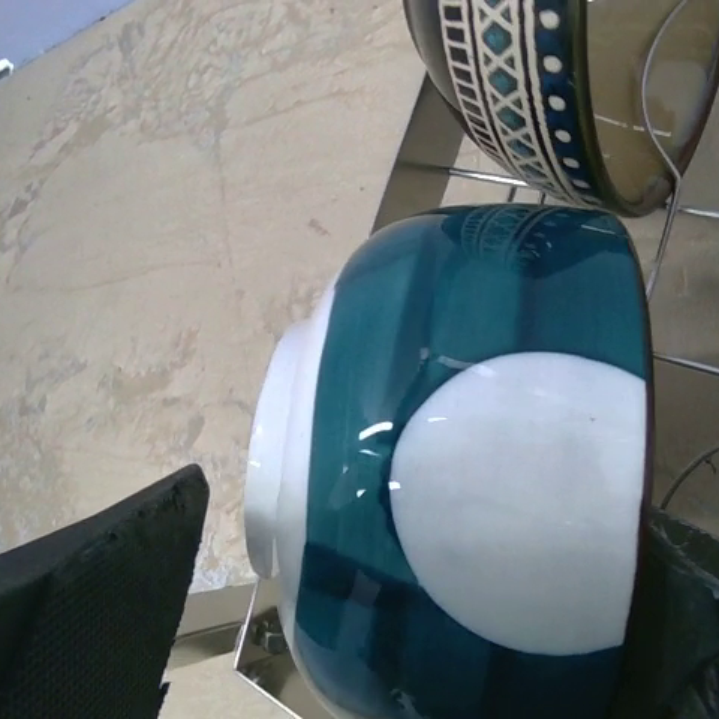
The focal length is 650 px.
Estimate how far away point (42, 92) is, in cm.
41.6
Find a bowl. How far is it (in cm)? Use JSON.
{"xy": [450, 478], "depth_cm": 10.1}
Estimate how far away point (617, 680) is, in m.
0.11
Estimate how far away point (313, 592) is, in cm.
10.9
